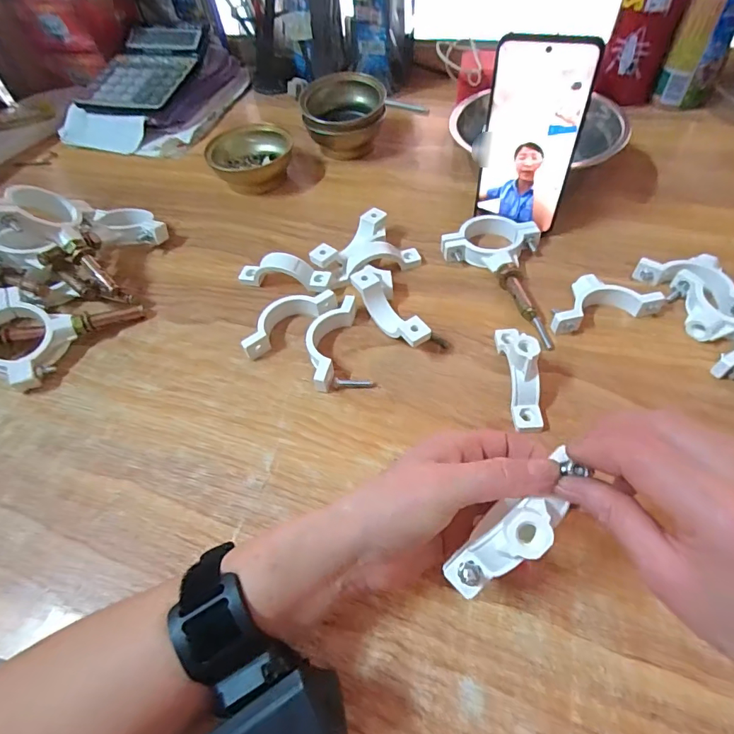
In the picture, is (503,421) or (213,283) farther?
(213,283)

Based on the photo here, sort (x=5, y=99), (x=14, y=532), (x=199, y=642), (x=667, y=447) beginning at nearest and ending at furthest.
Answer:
(x=667, y=447), (x=199, y=642), (x=14, y=532), (x=5, y=99)

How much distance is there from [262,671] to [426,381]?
8.38 inches

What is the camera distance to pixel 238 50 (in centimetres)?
71.5

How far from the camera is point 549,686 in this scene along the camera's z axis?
0.236m

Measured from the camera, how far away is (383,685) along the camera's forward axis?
9.47 inches

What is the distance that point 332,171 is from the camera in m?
0.541

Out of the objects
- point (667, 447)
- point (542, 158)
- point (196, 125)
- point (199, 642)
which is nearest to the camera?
point (667, 447)

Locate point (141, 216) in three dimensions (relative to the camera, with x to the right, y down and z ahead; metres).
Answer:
(-0.234, -0.156, 0.475)

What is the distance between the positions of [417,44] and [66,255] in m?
0.539

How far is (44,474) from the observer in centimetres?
33.1

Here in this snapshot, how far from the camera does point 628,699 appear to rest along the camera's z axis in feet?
0.757

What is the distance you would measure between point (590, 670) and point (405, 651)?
9.6cm

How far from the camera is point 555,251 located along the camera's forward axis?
43.3 centimetres

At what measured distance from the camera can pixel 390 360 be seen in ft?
1.206

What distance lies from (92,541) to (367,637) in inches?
7.49

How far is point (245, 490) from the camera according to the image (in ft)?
1.023

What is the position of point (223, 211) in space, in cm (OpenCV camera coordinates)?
(-16.2, -17.5, 51.5)

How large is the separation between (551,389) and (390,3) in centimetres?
53.6

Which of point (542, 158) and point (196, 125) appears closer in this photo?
point (542, 158)

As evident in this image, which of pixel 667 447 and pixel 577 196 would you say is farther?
pixel 577 196

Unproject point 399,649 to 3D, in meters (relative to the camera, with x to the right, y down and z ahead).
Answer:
(0.018, 0.155, 0.252)

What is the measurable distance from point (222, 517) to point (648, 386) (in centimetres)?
31.5
